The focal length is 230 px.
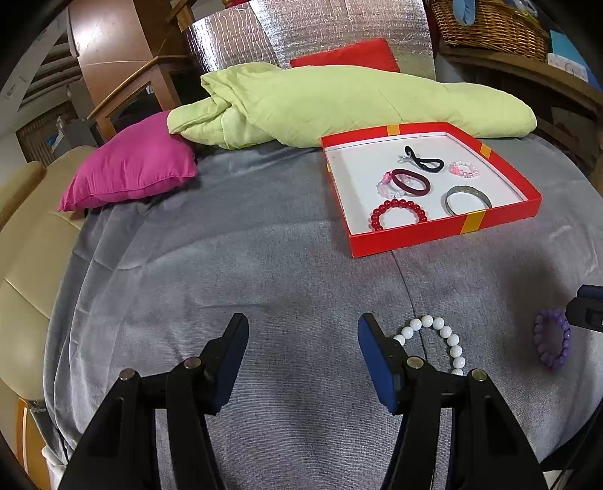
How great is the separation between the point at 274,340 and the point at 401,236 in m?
0.15

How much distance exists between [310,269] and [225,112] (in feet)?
1.22

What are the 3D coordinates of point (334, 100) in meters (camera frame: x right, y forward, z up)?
(0.059, 0.337, 0.280)

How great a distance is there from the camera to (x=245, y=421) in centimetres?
14.3

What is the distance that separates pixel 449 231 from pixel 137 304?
397 millimetres

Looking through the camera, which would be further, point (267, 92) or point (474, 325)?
point (267, 92)

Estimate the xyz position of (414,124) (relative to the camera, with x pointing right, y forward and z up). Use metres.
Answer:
(0.212, 0.342, 0.252)

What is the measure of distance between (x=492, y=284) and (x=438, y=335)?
7.5 cm

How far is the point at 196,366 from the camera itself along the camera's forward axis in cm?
7.1

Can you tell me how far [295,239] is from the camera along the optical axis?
25.8 centimetres

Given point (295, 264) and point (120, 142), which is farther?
point (120, 142)

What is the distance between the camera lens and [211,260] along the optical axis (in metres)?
0.27

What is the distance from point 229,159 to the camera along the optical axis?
18.02 inches

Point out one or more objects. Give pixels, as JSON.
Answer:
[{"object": "wicker basket", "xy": [490, 22]}, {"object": "beige sofa", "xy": [26, 241]}]

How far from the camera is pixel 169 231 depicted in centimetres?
36.9

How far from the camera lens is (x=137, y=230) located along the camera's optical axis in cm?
42.9

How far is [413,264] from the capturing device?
0.640 feet

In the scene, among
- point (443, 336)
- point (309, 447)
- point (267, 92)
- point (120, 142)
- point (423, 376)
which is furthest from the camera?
point (120, 142)
